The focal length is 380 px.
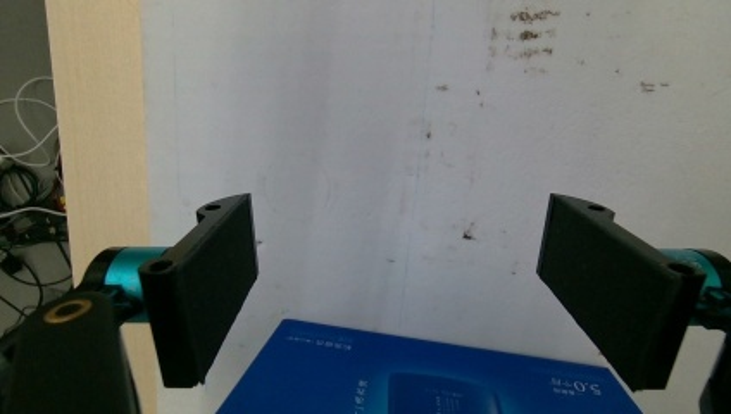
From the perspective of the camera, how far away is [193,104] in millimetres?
269

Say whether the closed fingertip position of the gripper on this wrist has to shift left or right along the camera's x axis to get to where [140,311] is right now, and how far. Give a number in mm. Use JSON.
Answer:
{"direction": "left", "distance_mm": 55}

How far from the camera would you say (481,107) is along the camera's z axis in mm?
246

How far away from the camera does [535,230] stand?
0.258 m

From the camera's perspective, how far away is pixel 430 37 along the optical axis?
0.240 metres

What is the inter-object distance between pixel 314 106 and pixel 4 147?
1283mm

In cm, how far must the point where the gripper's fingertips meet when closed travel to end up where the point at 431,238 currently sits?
16.0

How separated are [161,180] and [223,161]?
0.178ft

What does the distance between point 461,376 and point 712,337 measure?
180 millimetres

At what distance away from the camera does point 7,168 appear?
3.516 feet

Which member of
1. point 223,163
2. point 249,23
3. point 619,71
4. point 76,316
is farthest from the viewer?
point 223,163

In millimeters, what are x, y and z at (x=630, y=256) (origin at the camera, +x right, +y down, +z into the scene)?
(52, 10, 74)

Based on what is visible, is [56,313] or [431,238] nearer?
[56,313]

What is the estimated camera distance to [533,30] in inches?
9.14

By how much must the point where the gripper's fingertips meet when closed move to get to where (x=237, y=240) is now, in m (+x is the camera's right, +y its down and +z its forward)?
(-0.042, 0.001, -0.019)

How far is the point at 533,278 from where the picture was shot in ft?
0.870

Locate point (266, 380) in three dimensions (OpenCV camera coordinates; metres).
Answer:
(-0.060, 0.105, 0.226)

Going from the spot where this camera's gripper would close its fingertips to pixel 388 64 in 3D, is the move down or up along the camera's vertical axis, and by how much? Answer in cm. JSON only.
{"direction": "up", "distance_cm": 10.2}

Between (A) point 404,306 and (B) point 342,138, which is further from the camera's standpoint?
(A) point 404,306

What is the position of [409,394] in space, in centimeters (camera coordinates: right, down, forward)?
(2.6, 11.2, 22.4)

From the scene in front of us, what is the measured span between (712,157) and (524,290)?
14.3 cm

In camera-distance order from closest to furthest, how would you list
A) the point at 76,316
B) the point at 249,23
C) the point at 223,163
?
1. the point at 76,316
2. the point at 249,23
3. the point at 223,163

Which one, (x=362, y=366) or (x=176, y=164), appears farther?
(x=176, y=164)

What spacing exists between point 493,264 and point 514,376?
7.6 cm

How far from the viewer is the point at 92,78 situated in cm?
29.7

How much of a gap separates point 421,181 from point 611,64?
0.452 ft

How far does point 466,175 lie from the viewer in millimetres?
256
